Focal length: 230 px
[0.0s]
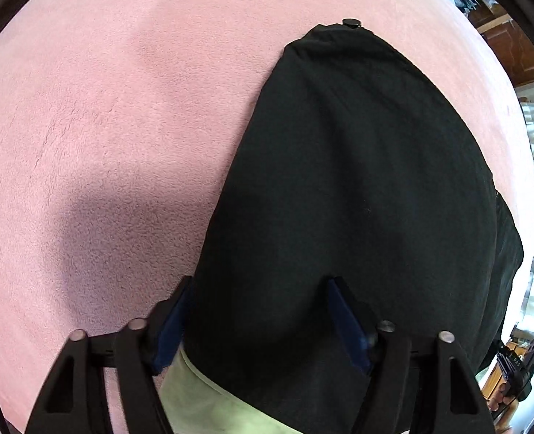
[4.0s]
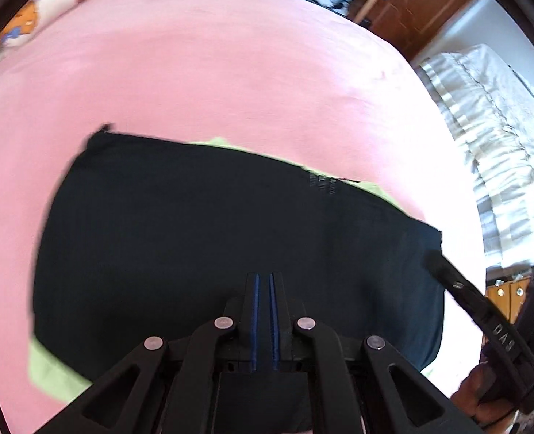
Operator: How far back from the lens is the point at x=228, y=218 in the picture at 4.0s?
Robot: About 237 mm from the camera.
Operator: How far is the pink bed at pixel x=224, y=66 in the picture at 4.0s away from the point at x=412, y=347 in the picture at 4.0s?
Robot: Close to 583 mm.
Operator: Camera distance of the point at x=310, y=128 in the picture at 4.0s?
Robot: Roughly 353 mm from the viewpoint.
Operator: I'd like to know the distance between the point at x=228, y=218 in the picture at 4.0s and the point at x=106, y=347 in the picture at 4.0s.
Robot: Estimated: 191 mm.
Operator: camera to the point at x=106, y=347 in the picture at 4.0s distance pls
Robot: Depth: 151 mm.
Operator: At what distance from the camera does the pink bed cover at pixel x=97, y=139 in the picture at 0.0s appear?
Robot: Estimated at 112 mm.
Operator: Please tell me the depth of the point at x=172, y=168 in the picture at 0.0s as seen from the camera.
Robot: Approximately 126 mm.
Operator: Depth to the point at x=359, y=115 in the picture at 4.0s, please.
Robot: The depth is 432 mm.
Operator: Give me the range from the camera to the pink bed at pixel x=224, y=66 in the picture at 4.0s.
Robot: It's about 345 mm away.
